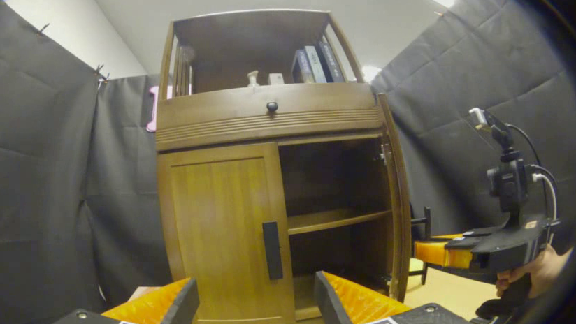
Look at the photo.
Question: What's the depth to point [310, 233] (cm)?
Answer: I'd say 86.5 centimetres.

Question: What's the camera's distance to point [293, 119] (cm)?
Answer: I'd say 54.8 centimetres.

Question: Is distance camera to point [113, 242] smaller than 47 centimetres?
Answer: no

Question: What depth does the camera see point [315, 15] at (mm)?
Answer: Looks like 747 millimetres.

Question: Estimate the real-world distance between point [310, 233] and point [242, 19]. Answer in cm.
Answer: Looks like 103.4 centimetres.

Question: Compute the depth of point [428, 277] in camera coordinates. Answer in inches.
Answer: Looks like 22.7 inches.

